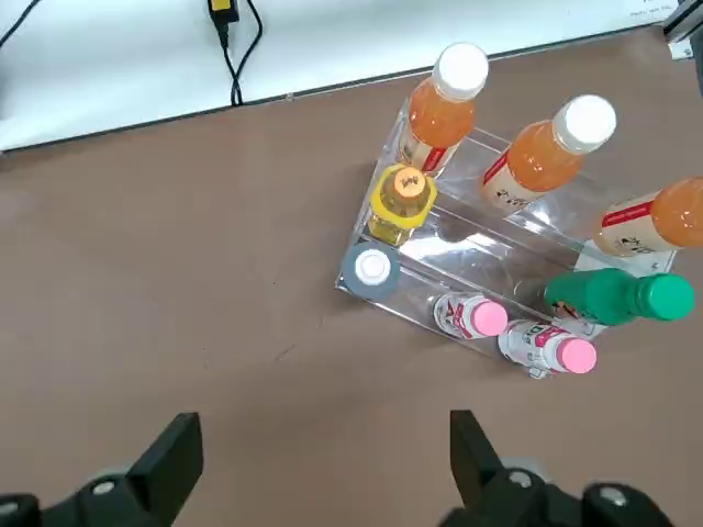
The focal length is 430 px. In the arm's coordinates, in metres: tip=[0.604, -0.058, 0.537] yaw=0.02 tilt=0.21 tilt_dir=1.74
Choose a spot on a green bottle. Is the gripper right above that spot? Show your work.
Green bottle: pixel (621, 296)
Spot straight below the gripper: (359, 329)
Error right in the picture ≈ 0.276 m
Error up in the picture ≈ 0.046 m
Picture right, in the arm's axes = (cos(yaw), sin(yaw)) = (cos(0.02), sin(0.02)) = (1.000, 0.020)
Picture up, in the arm's axes = (-sin(yaw), cos(yaw)) = (-0.020, 1.000)
Move = error right * picture right + error up * picture up = 0.276 * (1.000, 0.020) + 0.046 * (-0.020, 1.000) = (0.275, 0.052) m
Target = tip + move = (0.604, -0.058) + (0.275, 0.052) = (0.879, -0.006) m
Length of the move = sqrt(0.275^2 + 0.052^2) = 0.280 m
Lined up (within 0.02 m)? 0.280 >= 0.02, so no
